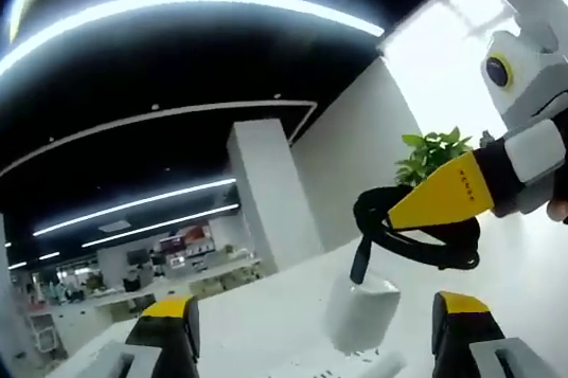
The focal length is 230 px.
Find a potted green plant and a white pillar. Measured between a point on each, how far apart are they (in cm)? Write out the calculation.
Potted green plant: at (435, 149), depth ≈ 76.2 cm
White pillar: at (274, 205), depth ≈ 282.0 cm
Gap in the image plane ≈ 97.9 cm
Depth gap = 282.0 − 76.2 = 205.8 cm
Distance = √(gap in the image plane² + depth gap²) = √(97.9² + 205.8²) = 227.9 cm
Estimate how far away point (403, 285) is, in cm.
35.9
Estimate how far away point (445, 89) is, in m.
1.779
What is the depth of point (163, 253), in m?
3.853
